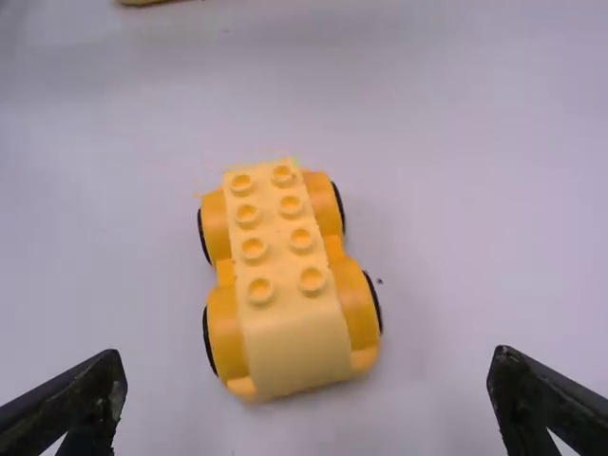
Q1. In the image from the wrist camera, what shift lines the gripper up on the bumps seen at (254, 249)? Answer in a sentence.
A1. For the TCP to aim directly at the bumps seen at (254, 249), the required in-plane correction is 1.8 centimetres to the left and 1.2 centimetres up.

Q2. How far does the hand need to go straight ahead to be even with the bumps seen at (254, 249)? Answer in a sentence.
A2. The approach-axis offset between the TCP and the bumps seen at (254, 249) is 4.2 centimetres.

